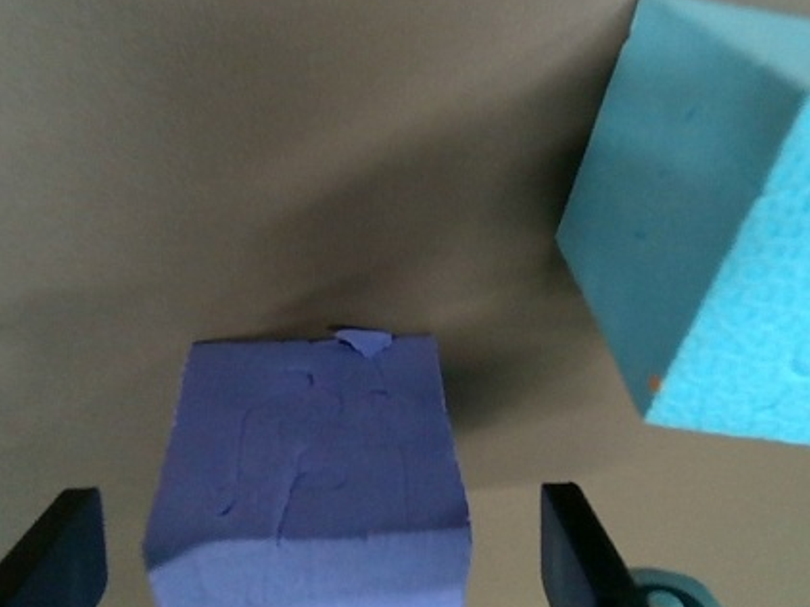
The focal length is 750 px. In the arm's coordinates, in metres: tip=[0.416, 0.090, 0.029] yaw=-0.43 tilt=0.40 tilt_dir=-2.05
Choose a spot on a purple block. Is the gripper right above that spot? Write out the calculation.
Purple block: pixel (306, 548)
Where the gripper would land: (324, 494)
Gap right in the image ≈ -0.002 m
Gap up in the image ≈ 0.011 m (measured in the arm's xy plane; from this camera angle, the point appears below the landing spot)
Image right, in the arm's axes = (cos(yaw), sin(yaw)) = (cos(-0.43), sin(-0.43)) = (0.909, -0.417)
Image up, in the arm's axes = (-sin(yaw), cos(yaw)) = (0.417, 0.909)
Move = gap right · image right + gap up · image up = -0.002 · (0.909, -0.417) + 0.011 · (0.417, 0.909) = (0.003, 0.011) m
New position = tip + move = (0.416, 0.090) + (0.003, 0.011) = (0.419, 0.101) m
Length of the move = √(0.003² + 0.011²) = 0.011 m
Lined up (within 0.02 m)? 0.011 < 0.02, so yes
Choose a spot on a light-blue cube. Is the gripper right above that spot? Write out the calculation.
Light-blue cube: pixel (772, 235)
Where the gripper would land: (324, 494)
Gap right in the image ≈ 0.067 m
Gap up in the image ≈ 0.080 m
Image right, in the arm's axes = (cos(yaw), sin(yaw)) = (cos(-0.43), sin(-0.43)) = (0.909, -0.417)
Image up, in the arm's axes = (-sin(yaw), cos(yaw)) = (0.417, 0.909)
Move = gap right · image right + gap up · image up = 0.067 · (0.909, -0.417) + 0.080 · (0.417, 0.909) = (0.094, 0.045) m
New position = tip + move = (0.416, 0.090) + (0.094, 0.045) = (0.510, 0.135) m
Length of the move = √(0.094² + 0.045²) = 0.104 m
Lined up (within 0.02 m)? 0.104 ≥ 0.02, so no
